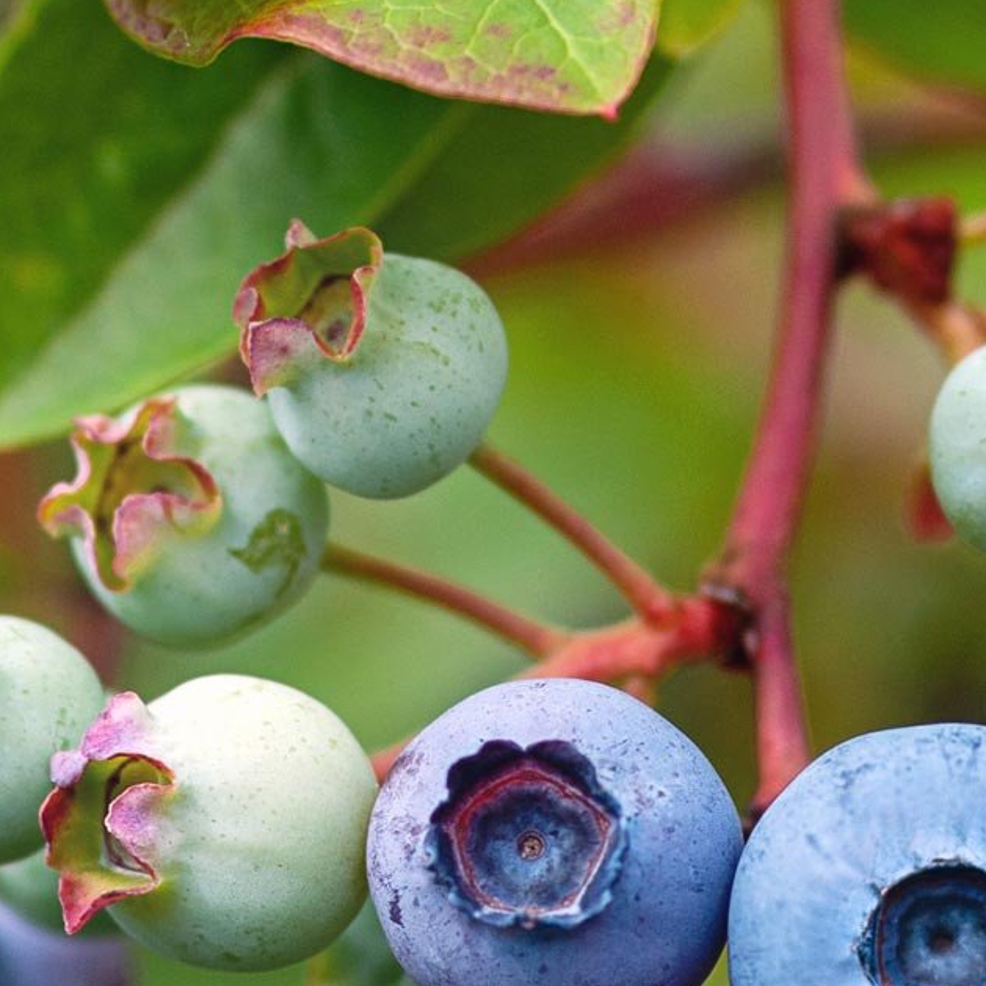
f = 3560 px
Compute the depth of the unripe green berry at <213, 823> in camera coordinates.
Answer:
12.2 centimetres
Kindly provide the distance between the unripe green berry at <213, 823> and the blueberry at <938, 942>.
Answer:
2.5 centimetres
Would you mind estimating how wide the unripe green berry at <213, 823> is?
Answer:
1.0 centimetres
